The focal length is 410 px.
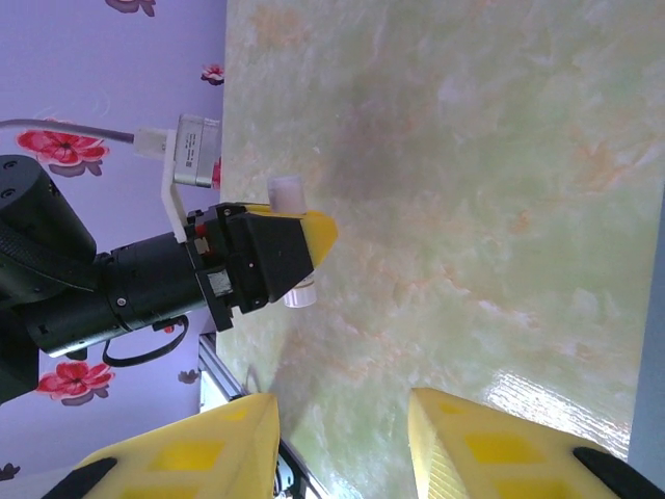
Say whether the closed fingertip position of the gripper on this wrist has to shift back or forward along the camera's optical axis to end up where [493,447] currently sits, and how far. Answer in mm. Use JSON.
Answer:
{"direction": "back", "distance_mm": 21}

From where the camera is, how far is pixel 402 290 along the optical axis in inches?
12.79

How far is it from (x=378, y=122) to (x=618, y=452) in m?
0.274

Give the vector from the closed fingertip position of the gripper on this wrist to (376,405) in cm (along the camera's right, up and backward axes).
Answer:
(3.5, -10.1, -26.3)

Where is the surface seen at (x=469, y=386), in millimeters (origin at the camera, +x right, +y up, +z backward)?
(91, -92, -274)

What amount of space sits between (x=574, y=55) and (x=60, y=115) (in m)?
0.698

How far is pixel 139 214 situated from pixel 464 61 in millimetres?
624

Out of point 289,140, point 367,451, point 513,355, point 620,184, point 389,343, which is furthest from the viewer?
point 289,140

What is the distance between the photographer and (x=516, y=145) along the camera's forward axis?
0.240m

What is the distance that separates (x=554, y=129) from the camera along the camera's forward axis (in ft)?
0.725

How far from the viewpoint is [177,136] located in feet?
0.791

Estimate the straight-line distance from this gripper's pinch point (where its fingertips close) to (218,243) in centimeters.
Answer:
17.8

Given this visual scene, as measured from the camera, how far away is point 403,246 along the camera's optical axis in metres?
0.322

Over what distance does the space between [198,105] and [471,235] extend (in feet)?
2.054

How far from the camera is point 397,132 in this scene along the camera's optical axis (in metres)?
0.324

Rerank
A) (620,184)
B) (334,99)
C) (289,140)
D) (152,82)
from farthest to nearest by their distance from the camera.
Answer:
1. (152,82)
2. (289,140)
3. (334,99)
4. (620,184)

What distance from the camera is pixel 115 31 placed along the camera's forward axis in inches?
25.23

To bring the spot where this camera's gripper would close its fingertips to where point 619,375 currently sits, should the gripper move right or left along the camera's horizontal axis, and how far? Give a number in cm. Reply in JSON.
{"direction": "right", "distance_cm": 13.9}

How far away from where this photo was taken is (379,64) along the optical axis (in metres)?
0.339

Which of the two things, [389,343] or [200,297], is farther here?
[389,343]

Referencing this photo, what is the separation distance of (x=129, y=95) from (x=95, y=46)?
81 millimetres

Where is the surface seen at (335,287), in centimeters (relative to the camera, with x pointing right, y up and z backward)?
(0.0, -3.7, -40.6)

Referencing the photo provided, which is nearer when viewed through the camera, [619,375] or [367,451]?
[619,375]

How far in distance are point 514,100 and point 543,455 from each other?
22.7cm

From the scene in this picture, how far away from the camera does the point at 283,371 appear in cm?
50.9

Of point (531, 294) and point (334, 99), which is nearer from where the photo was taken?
point (531, 294)

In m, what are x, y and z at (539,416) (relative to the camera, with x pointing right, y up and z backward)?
(0.119, -0.096, -0.233)
